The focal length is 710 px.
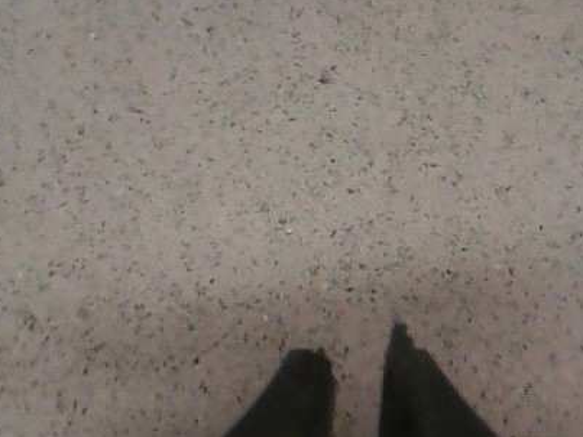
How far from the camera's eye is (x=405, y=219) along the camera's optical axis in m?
0.292

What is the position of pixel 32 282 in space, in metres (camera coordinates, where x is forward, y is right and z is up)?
(0.289, -0.100, -0.025)

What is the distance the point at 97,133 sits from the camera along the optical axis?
1.031ft

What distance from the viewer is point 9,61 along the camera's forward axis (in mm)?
330

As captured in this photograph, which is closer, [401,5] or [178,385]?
[178,385]

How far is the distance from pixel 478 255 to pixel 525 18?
0.402ft

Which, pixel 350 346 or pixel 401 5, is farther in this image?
pixel 401 5

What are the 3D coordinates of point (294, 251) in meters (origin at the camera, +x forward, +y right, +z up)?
(0.289, 0.001, -0.013)

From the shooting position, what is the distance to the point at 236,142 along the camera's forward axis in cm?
31.0

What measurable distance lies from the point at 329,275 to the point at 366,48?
11.1 cm

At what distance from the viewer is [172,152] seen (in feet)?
1.015

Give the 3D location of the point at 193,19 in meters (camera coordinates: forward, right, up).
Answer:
(0.335, -0.044, 0.091)

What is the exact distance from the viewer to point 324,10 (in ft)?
1.097

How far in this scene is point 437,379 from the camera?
106mm

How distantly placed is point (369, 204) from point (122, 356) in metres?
0.114

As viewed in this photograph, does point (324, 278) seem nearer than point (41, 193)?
Yes

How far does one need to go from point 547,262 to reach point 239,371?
0.430 feet

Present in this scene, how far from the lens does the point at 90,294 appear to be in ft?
0.940

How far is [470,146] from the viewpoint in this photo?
304mm

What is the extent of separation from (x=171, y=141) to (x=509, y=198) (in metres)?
0.146

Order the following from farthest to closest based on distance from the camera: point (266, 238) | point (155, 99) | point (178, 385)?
1. point (155, 99)
2. point (266, 238)
3. point (178, 385)

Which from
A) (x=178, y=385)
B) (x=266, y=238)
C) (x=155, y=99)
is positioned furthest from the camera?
(x=155, y=99)

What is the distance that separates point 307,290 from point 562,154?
0.414 feet
